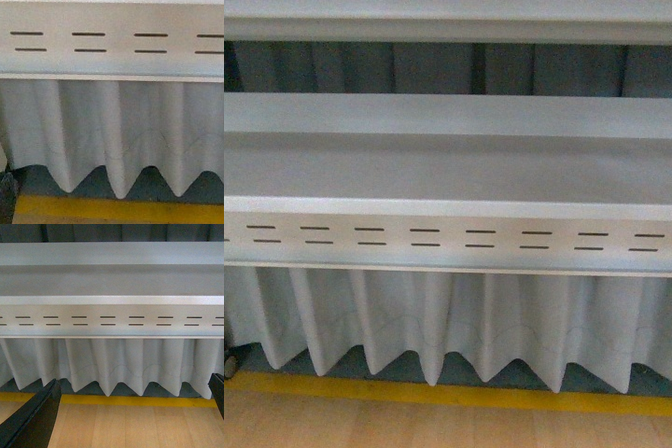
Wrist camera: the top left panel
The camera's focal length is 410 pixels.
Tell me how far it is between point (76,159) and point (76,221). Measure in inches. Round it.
5 in
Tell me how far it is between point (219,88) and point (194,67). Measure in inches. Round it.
3 in
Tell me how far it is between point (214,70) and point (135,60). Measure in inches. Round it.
5 in
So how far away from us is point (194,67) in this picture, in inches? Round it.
24 in
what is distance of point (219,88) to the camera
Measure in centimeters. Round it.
65 cm
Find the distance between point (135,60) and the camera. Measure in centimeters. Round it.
60 cm
